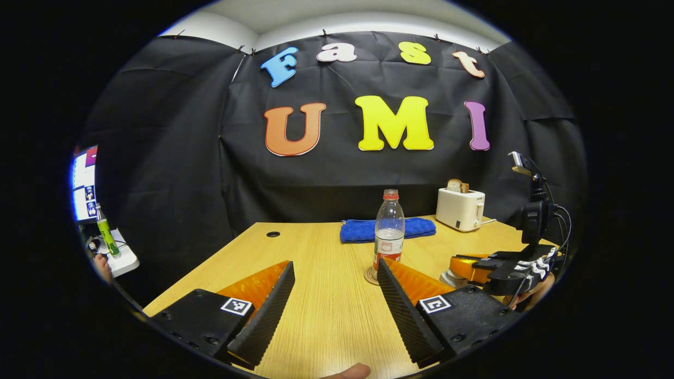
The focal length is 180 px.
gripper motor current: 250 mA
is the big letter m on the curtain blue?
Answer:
no, it's yellow
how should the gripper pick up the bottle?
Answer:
gently around the middle, keeping it upright
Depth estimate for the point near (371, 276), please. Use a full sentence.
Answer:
Measured from the camera, the point near (371, 276) is 31.5cm away.
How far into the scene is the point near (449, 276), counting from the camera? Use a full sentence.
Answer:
From the lens, the point near (449, 276) is about 21.6cm away.
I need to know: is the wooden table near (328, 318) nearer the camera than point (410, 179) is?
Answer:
yes
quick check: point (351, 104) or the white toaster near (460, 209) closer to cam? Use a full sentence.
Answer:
Looking at point (351, 104) and the white toaster near (460, 209), the camera sits closer to the white toaster near (460, 209).
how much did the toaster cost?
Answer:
can't tell from the photo
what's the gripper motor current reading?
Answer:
250 mA
